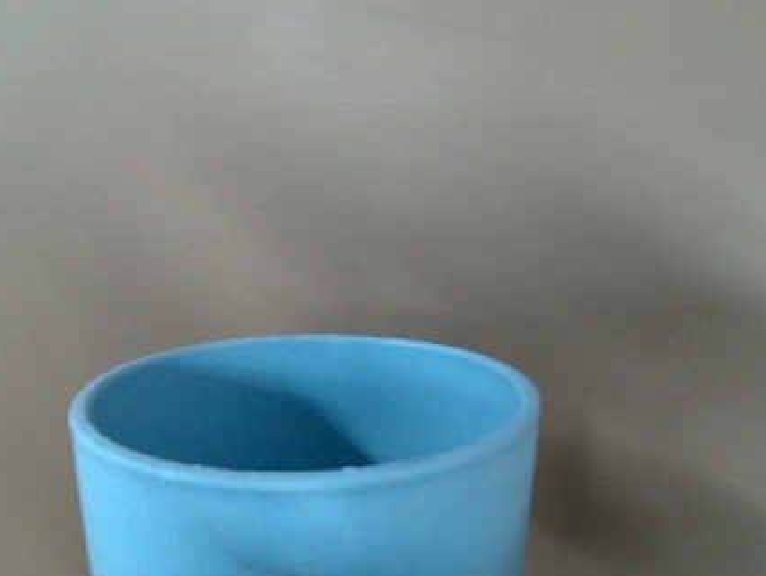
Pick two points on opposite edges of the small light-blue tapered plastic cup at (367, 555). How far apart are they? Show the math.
Actual span ≈ 6.5 cm
Edge pixels: (89, 555), (524, 555)
Span in the image = 524 − 89 = 435 px
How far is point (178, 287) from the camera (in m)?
0.26
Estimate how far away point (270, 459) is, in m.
0.15
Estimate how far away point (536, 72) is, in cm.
19.7
